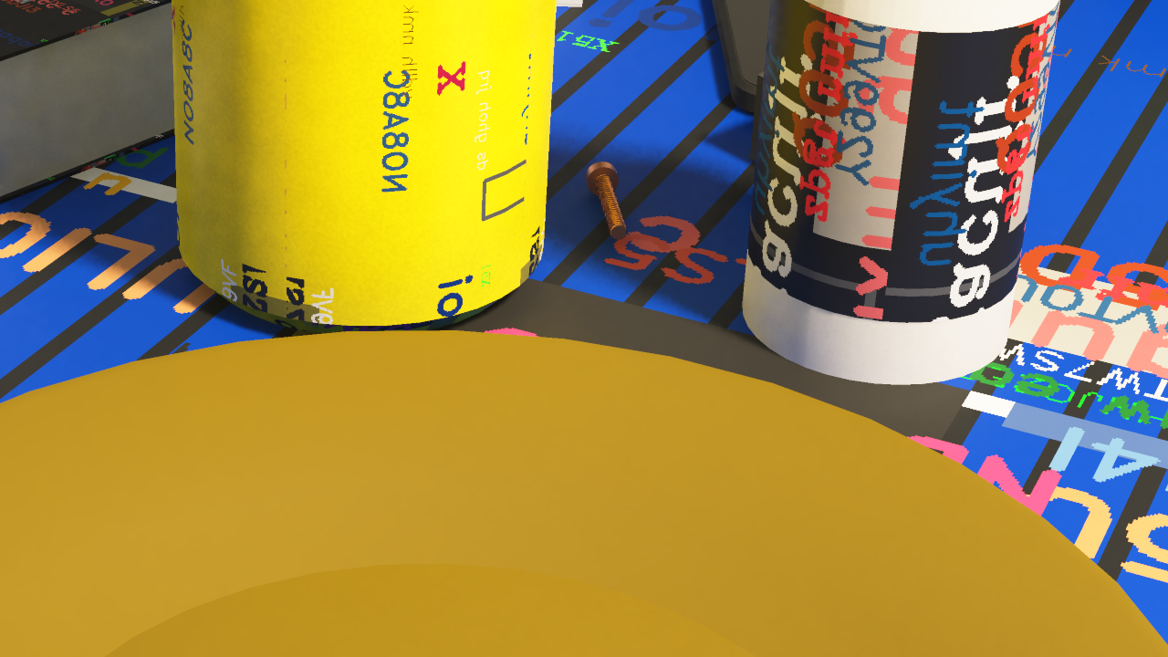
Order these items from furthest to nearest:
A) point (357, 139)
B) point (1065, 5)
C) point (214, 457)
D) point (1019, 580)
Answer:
point (1065, 5) > point (357, 139) > point (214, 457) > point (1019, 580)

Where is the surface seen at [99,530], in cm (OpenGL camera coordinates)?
(-8.6, -3.6, -45.6)

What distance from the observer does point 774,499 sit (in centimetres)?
47.0

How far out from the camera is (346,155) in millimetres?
517

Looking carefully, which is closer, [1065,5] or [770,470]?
[770,470]

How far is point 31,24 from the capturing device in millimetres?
590

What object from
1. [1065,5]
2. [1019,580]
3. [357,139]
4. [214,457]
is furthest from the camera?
[1065,5]

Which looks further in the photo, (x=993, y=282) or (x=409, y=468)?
(x=993, y=282)

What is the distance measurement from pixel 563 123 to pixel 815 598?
22.0 cm

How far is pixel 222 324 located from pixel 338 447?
76 mm

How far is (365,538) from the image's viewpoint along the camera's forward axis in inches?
18.40

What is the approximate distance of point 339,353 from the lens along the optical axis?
493 millimetres

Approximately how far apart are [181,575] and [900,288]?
164mm

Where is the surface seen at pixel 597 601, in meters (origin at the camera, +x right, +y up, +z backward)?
(0.002, -0.049, -0.457)

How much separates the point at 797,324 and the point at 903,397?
0.027 meters

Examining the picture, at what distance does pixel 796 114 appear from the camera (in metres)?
0.522

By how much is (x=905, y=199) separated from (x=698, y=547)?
95 millimetres

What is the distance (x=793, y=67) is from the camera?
20.43 inches

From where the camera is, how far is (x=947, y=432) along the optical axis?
0.523 m

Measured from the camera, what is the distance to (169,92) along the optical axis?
0.621m

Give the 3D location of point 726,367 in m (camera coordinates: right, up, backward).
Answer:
(0.030, -0.008, -0.541)

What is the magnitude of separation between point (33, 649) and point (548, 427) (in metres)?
0.108
